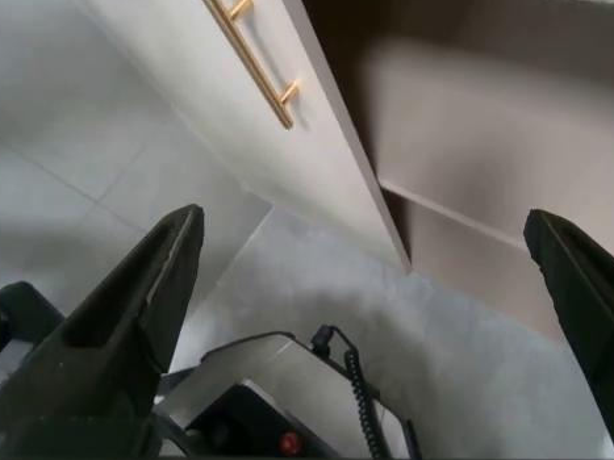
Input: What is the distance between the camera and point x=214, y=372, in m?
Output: 0.678
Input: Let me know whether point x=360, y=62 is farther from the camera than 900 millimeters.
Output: No
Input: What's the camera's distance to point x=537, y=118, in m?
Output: 0.470
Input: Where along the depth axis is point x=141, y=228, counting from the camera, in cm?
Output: 84.9
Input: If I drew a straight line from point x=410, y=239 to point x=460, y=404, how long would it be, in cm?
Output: 31.0
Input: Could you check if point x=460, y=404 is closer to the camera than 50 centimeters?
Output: No
